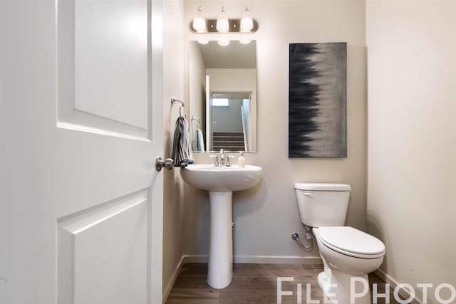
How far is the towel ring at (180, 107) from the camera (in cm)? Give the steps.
Opposite edges: (179, 99), (179, 116)
True span ≈ 12.4 cm
Apparent span = 116 - 99 = 17 px
Focal length ≈ 190 px
Depth = focal length · true span / apparent span = 190 · 12.4 / 17 = 138.6 cm
